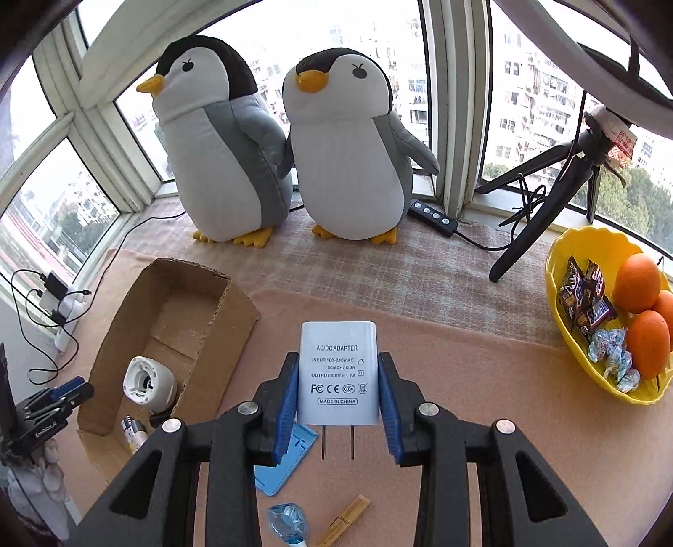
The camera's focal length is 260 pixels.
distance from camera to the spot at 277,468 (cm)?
Approx. 18.0 centimetres.

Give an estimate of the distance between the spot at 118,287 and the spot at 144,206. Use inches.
Approx. 11.3 inches.

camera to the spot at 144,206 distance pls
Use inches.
Approx. 20.7 inches.

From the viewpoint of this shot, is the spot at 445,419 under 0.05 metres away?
No.

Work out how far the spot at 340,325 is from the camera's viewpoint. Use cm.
Approx. 11.2 centimetres.

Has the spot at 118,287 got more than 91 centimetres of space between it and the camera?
No.

